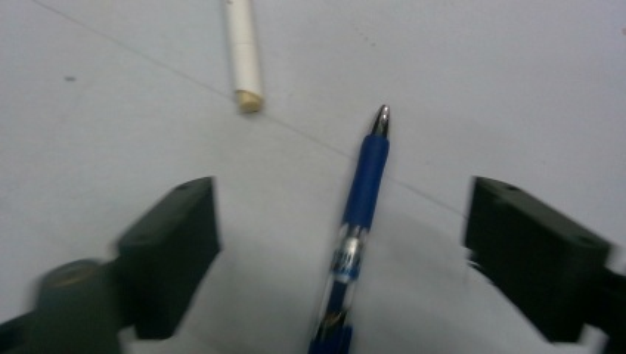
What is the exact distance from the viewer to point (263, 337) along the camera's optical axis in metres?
0.127

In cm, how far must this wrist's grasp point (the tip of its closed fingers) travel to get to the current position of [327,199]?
2.6

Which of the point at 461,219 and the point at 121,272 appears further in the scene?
the point at 461,219

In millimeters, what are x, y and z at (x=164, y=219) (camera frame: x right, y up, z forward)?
(-34, -9, 73)

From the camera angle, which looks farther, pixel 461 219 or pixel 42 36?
pixel 42 36

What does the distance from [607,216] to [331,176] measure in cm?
11.6

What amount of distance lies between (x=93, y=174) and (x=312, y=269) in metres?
0.108

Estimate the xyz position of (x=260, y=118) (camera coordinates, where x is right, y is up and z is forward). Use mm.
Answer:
(-23, 27, 147)

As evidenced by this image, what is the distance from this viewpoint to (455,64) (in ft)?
0.490

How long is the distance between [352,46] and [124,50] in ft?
0.371

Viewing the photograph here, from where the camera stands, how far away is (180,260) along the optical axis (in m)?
0.072

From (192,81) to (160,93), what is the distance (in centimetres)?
1.6

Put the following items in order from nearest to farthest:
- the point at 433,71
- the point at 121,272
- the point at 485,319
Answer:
1. the point at 121,272
2. the point at 485,319
3. the point at 433,71

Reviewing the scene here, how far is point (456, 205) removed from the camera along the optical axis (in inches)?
5.33

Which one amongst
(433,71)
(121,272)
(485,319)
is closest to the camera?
(121,272)

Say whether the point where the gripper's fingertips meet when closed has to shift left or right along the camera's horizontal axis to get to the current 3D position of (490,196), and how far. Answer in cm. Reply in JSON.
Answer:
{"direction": "right", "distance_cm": 3.8}

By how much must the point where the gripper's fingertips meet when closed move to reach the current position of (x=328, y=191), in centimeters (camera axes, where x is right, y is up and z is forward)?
(-0.2, 0.2, 2.6)

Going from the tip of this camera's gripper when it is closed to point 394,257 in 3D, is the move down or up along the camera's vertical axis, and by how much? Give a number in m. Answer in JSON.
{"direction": "down", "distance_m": 0.025}

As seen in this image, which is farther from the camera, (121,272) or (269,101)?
(269,101)

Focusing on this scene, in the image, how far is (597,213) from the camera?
133mm

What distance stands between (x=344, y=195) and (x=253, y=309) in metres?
0.060

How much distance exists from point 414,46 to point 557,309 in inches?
4.92

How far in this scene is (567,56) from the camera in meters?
0.148

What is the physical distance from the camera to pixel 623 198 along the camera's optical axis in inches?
5.27

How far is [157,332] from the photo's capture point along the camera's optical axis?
6.7 centimetres

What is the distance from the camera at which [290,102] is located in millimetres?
148

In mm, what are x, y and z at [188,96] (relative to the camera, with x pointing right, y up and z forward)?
(-58, 38, 152)
